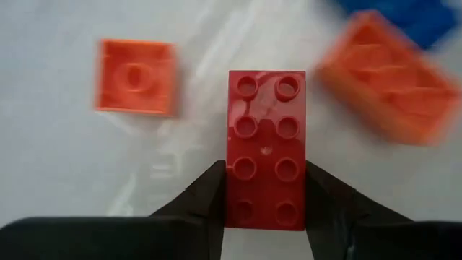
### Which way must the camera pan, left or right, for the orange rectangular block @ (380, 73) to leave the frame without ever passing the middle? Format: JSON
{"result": "left"}

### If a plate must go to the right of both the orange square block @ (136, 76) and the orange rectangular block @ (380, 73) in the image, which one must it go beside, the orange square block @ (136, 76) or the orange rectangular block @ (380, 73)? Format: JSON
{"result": "the orange rectangular block"}

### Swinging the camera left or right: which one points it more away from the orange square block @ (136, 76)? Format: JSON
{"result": "right"}

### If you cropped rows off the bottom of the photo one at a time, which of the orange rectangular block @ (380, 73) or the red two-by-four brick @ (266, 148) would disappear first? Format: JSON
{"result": "the red two-by-four brick"}

